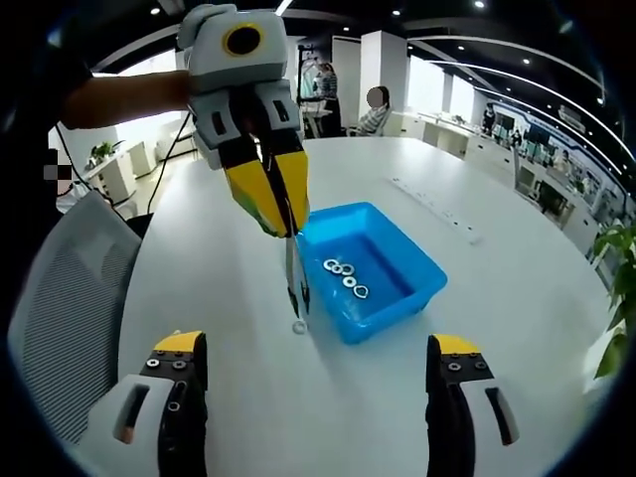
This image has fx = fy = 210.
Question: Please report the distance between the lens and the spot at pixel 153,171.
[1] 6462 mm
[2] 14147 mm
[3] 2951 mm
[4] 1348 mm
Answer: 3

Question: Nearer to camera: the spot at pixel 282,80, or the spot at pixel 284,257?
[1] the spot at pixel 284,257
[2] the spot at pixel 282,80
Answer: 2

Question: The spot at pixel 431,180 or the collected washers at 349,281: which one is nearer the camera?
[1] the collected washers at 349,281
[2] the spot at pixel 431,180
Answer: 1

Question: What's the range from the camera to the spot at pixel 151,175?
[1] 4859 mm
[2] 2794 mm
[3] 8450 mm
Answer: 2

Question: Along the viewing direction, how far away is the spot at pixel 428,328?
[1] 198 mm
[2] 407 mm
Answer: 1

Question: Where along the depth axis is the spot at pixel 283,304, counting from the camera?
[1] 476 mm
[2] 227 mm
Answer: 2

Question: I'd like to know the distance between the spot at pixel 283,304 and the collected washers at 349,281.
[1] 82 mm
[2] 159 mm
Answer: 1

